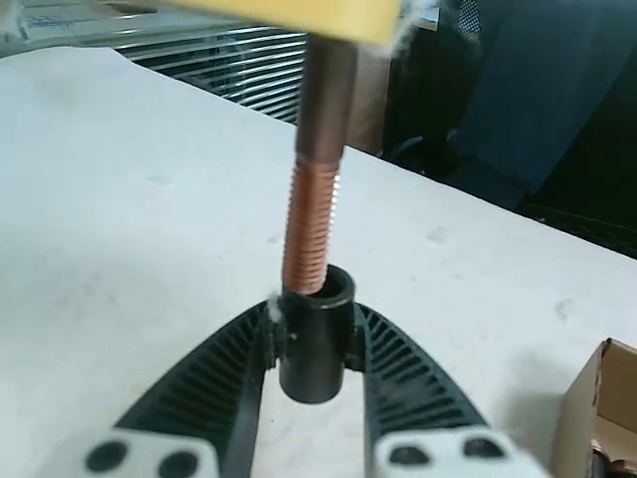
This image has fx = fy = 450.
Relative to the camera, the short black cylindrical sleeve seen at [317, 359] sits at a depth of 125 mm.
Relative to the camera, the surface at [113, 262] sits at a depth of 312 mm.
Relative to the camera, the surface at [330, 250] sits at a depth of 355 mm.
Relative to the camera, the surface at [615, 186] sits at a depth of 557 mm.
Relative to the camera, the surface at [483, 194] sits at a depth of 490 mm.
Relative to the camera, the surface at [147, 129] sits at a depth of 493 mm.
